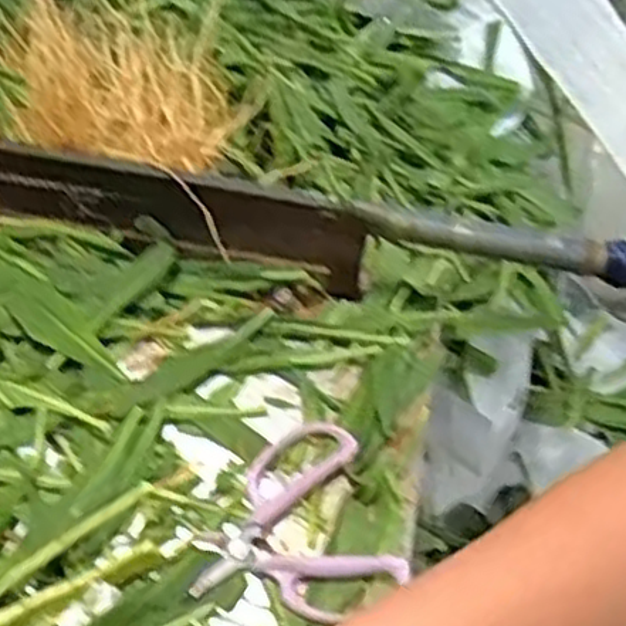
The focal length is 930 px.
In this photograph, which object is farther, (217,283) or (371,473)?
(217,283)

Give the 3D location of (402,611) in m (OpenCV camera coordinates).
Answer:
(0.034, 0.114, 0.356)

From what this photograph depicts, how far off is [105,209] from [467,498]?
78.8 cm

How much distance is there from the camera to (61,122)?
72.2 cm

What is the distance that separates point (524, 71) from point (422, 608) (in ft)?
3.15

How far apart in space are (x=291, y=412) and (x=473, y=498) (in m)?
0.69

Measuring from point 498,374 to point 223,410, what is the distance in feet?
1.64

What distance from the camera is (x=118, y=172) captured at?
0.69 m

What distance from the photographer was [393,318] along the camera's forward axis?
0.71 metres

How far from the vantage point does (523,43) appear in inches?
47.31

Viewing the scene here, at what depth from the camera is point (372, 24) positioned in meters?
1.10

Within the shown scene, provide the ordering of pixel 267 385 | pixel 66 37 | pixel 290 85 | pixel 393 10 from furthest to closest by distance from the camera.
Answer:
pixel 393 10
pixel 290 85
pixel 66 37
pixel 267 385

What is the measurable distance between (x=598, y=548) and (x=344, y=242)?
1.188 feet

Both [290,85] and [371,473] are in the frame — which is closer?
[371,473]

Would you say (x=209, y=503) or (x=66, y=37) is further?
(x=66, y=37)

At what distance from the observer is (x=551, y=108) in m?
1.21

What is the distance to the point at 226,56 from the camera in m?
0.95

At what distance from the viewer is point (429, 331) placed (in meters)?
0.73

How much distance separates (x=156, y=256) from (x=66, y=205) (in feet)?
0.26

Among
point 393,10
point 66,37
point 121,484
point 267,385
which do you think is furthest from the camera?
point 393,10

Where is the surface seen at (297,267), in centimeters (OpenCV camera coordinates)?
(-1.2, -3.5, 71.3)

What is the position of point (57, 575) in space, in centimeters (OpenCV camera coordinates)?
(-16.5, 17.0, 59.8)

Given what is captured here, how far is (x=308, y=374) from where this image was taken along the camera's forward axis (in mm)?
706
